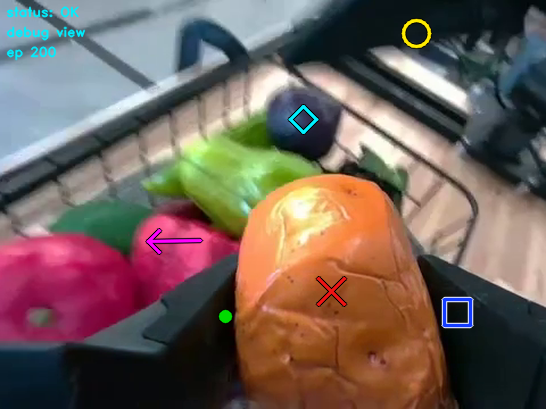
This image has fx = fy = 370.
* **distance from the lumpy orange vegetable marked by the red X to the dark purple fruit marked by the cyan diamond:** 210 millimeters
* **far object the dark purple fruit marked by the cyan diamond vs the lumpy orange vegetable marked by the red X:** the dark purple fruit
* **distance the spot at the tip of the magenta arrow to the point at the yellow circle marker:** 156 millimeters
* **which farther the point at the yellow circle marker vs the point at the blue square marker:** the point at the yellow circle marker
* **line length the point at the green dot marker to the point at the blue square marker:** 54 millimeters
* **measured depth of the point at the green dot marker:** 87 millimeters
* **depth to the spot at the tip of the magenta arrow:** 195 millimeters
